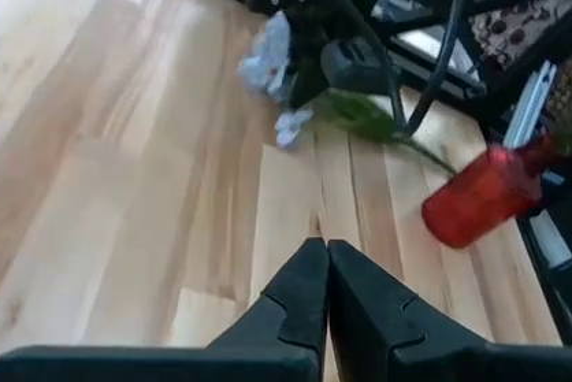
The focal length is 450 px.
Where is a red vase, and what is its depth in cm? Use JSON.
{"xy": [493, 192], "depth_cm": 36.8}
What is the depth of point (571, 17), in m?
0.493
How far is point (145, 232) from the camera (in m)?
0.271
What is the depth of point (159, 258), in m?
0.266
